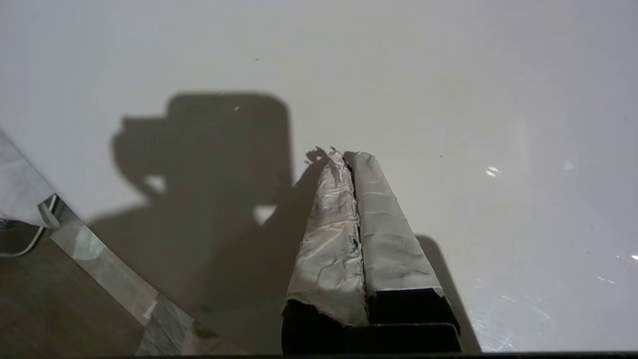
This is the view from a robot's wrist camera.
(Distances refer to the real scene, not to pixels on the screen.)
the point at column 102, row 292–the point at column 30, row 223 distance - 15 inches
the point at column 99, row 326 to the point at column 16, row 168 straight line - 15 inches
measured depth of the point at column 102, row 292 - 27 inches
